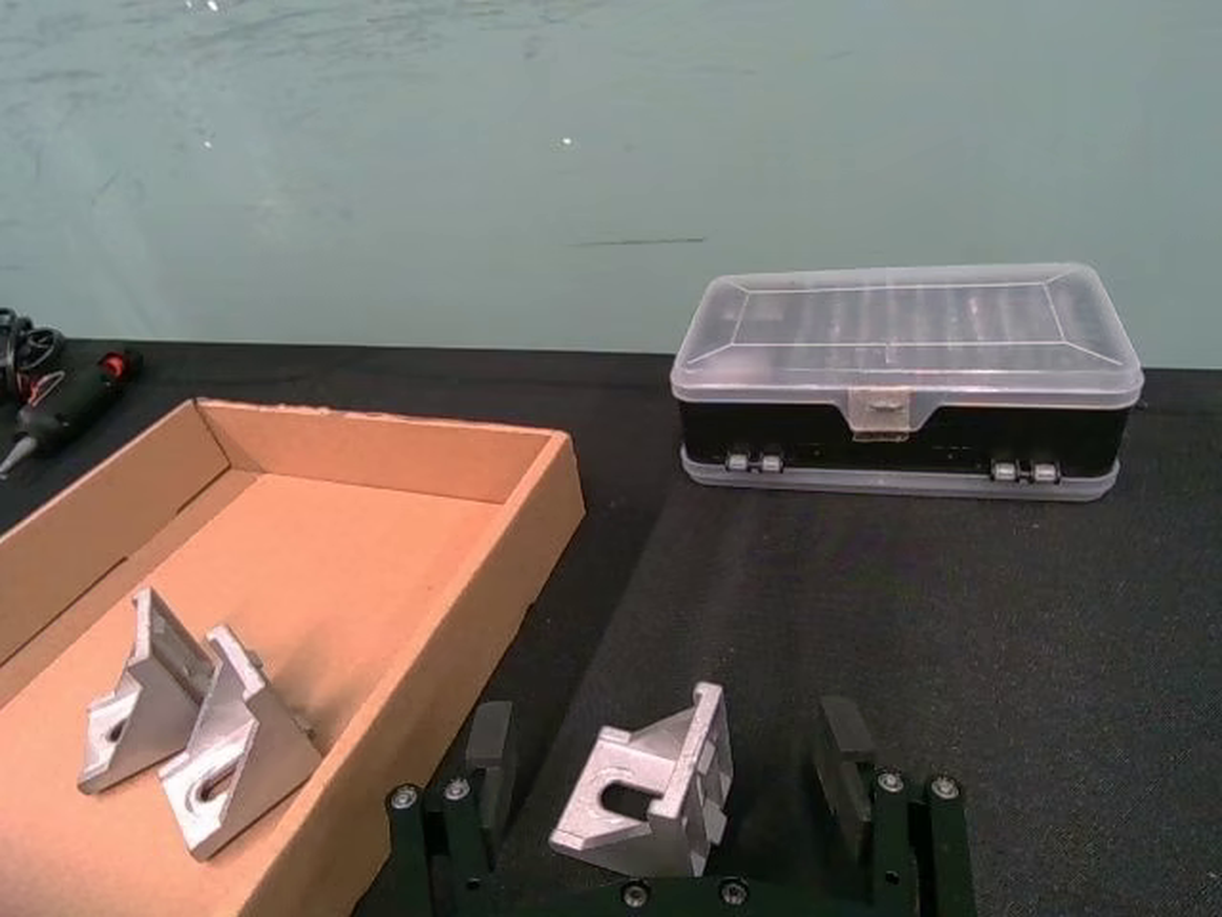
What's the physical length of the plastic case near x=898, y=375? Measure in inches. ~6.1 in
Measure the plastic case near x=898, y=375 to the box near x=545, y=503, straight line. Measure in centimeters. ~13.2 cm
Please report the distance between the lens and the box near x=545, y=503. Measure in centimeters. ~26.9 cm
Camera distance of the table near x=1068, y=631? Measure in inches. ~8.8 in
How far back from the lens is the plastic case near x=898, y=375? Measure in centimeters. ~26.1 cm
